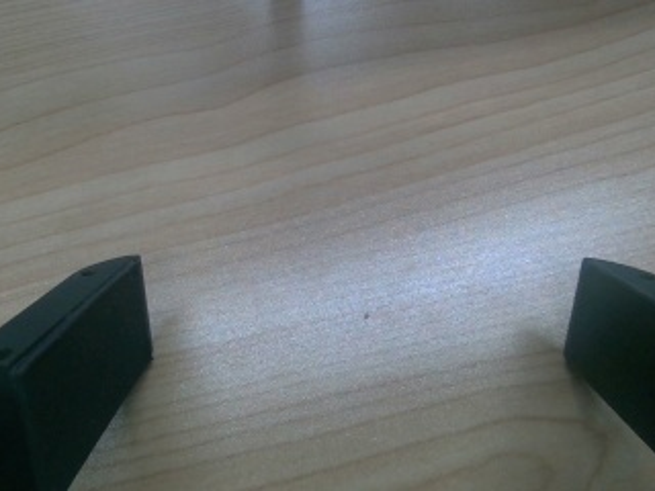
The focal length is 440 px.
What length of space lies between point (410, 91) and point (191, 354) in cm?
9.7

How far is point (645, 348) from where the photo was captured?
0.071 metres

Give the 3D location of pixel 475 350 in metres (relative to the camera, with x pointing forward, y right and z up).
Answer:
(0.100, 0.033, -0.024)

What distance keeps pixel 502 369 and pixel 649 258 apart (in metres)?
0.050

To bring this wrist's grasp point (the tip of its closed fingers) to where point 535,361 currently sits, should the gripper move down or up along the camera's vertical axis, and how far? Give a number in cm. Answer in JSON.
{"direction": "down", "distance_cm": 1.9}

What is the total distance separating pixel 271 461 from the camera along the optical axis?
89mm

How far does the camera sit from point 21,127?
12.5 centimetres

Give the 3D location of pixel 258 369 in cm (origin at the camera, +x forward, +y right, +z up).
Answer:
(9.7, -1.5, -2.7)

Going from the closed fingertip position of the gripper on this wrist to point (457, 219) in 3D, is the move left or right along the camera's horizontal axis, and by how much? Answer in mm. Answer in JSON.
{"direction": "right", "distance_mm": 25}

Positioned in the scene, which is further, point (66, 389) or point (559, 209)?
point (559, 209)

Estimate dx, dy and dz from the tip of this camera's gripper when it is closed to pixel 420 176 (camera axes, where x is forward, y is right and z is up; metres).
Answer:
(0.008, 0.017, 0.025)

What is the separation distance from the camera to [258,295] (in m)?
0.104

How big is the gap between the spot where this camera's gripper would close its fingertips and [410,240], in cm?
1.5

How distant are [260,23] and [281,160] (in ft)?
0.189

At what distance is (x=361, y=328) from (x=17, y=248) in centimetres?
8.7

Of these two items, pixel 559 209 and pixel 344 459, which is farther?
pixel 559 209

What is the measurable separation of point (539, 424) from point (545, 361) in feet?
0.045

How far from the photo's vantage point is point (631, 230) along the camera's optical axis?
0.115 m

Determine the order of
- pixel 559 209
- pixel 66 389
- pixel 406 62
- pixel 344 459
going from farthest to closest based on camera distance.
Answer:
pixel 406 62 > pixel 559 209 > pixel 344 459 > pixel 66 389

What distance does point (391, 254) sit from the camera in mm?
110

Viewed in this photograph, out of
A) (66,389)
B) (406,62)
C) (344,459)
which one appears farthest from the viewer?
(406,62)

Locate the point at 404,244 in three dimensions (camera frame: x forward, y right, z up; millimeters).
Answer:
(111, 19, 0)

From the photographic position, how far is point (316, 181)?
0.389 feet

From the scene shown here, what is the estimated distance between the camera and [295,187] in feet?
0.386

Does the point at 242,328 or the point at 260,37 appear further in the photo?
the point at 260,37

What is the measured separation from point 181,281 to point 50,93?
0.078 meters

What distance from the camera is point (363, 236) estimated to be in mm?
112
